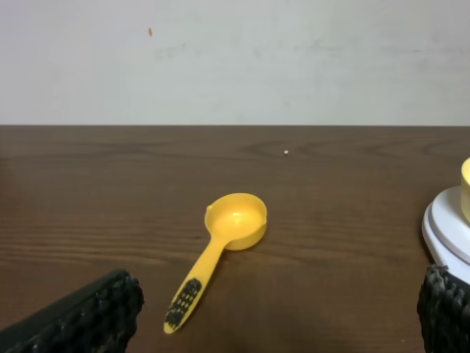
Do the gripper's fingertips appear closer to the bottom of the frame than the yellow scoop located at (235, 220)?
Yes
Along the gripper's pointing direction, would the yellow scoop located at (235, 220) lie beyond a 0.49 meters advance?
No
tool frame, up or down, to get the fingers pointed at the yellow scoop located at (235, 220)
Down
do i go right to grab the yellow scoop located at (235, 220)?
No
